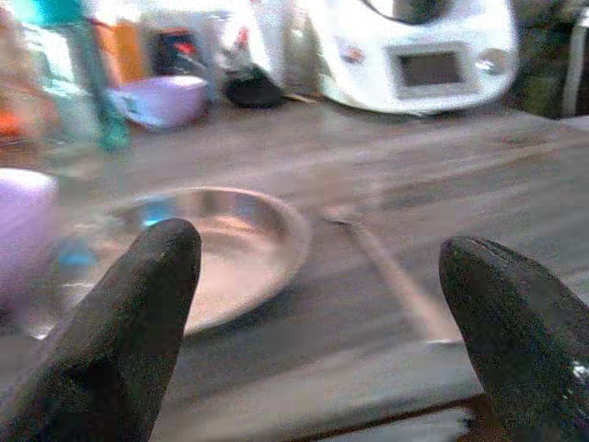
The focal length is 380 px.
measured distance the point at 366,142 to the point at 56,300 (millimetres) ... 368
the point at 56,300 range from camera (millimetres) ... 207
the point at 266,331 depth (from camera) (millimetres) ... 200
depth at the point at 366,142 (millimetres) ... 465
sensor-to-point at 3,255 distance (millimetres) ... 181
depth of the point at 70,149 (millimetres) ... 408
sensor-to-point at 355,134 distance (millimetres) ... 495
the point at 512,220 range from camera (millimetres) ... 284
